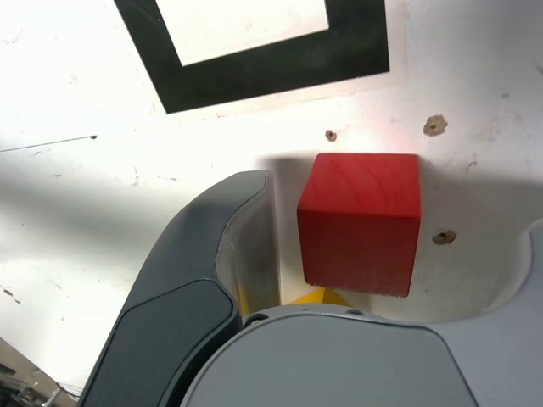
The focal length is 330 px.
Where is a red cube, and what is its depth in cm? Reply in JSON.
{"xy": [361, 222], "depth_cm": 10.6}
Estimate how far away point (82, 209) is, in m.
0.22
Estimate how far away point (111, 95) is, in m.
0.16
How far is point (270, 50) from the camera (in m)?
0.12
